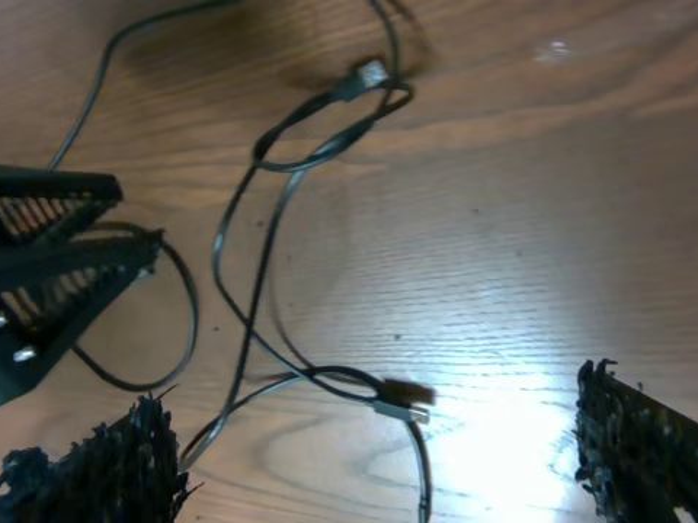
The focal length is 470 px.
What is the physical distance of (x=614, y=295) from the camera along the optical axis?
0.27 metres

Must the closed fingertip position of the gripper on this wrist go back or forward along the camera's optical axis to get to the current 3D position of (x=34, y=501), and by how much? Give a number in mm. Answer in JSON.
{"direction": "back", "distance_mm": 33}

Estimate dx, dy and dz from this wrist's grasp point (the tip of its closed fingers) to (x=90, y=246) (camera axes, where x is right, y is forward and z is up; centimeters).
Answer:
(-11.0, 10.4, 4.1)

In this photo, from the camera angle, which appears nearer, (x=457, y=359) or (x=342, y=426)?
(x=457, y=359)

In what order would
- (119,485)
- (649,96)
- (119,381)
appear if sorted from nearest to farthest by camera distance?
1. (119,485)
2. (649,96)
3. (119,381)

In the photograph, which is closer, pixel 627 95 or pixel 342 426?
pixel 627 95

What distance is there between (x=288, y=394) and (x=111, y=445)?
314mm

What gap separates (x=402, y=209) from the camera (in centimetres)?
30.7

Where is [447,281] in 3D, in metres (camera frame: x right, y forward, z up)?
(0.064, 0.307, -0.013)

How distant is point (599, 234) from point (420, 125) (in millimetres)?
123

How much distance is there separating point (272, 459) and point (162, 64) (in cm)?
33.0

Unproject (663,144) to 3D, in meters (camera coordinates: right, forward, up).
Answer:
(0.166, 0.244, 0.062)

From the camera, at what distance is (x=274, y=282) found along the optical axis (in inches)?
14.16

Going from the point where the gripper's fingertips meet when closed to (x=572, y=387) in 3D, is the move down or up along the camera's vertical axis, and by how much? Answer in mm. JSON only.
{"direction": "down", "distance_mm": 45}

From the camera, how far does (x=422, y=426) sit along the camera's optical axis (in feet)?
1.12

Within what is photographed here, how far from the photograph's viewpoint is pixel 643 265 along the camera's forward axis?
0.855ft

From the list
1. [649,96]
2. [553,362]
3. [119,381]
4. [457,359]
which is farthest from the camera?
[119,381]

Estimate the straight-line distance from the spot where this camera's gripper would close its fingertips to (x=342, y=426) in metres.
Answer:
0.29

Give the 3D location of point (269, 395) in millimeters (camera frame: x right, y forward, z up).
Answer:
(-65, 389, -110)

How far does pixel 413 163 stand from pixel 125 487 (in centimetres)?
25.1

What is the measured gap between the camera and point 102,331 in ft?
1.47

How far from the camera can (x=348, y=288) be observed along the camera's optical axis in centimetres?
33.7

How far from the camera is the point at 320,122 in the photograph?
314 millimetres

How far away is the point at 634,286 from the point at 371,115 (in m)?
0.19

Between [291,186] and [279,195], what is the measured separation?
0.038 feet

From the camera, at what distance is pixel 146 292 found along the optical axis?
41.4 centimetres
